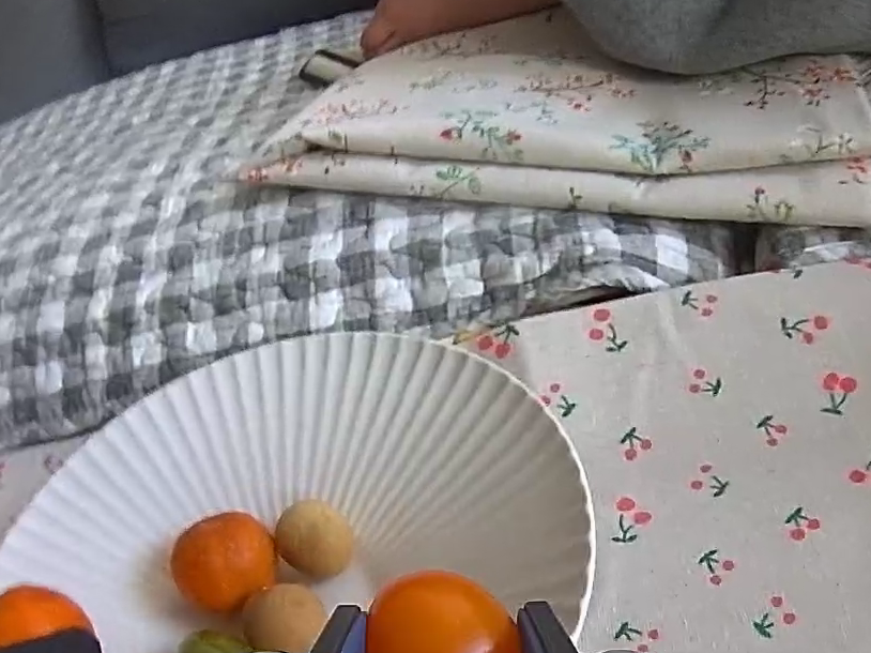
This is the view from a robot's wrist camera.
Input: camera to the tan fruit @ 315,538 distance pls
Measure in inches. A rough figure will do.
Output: 10in
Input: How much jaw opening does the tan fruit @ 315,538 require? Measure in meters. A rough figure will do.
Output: 0.03m
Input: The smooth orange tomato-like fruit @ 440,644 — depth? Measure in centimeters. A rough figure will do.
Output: 13cm
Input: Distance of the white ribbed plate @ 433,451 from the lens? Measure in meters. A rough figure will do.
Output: 0.27m
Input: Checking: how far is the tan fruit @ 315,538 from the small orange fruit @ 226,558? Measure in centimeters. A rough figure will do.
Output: 3cm
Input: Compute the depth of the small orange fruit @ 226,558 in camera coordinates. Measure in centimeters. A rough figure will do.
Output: 25cm
